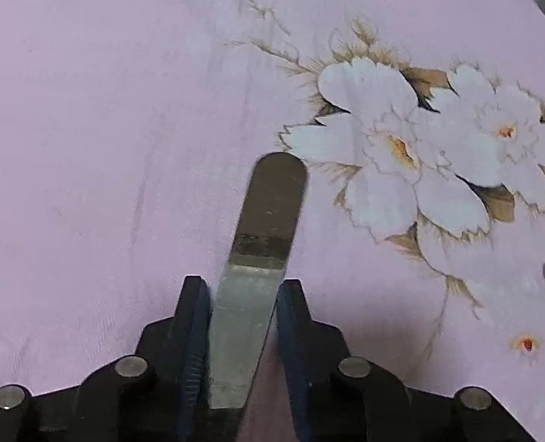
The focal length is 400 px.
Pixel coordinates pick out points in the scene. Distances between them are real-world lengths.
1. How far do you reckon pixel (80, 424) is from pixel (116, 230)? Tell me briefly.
Looks like 8.1 centimetres.
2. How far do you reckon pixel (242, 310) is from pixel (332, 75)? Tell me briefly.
Looks like 11.9 centimetres.
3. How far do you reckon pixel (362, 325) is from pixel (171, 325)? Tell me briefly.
Looks like 6.2 centimetres.
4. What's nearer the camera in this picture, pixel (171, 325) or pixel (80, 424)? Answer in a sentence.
That's pixel (80, 424).
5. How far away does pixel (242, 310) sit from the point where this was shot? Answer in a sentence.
I'd estimate 12.5 centimetres.
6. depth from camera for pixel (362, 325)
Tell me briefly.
Approximately 12.6 centimetres.
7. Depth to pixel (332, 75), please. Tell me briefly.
18.2 centimetres or so.
